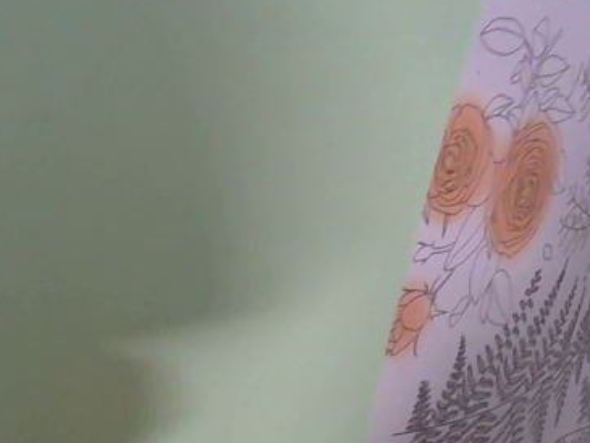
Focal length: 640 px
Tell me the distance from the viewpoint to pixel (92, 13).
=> 0.079m from the camera.
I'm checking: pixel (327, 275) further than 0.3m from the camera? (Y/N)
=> N
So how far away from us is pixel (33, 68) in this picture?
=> About 0.076m from the camera.
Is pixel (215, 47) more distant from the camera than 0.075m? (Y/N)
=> Y
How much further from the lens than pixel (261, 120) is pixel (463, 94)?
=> About 0.041m further away.
